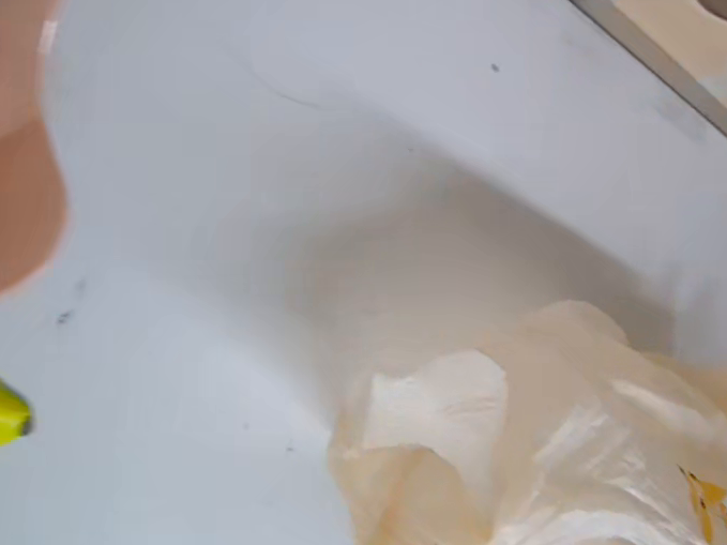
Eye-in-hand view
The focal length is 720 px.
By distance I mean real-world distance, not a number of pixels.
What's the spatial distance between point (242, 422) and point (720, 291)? roughly 47.0 centimetres
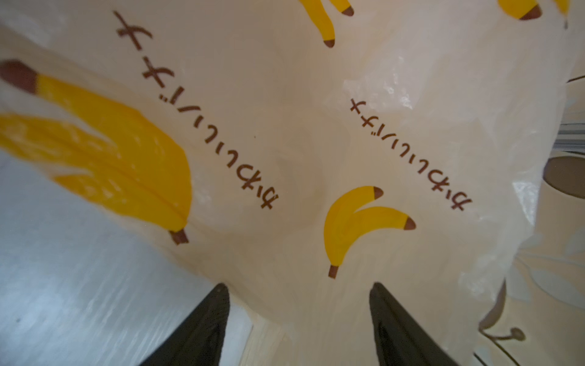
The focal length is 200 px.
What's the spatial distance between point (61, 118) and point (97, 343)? roughly 8.9 centimetres
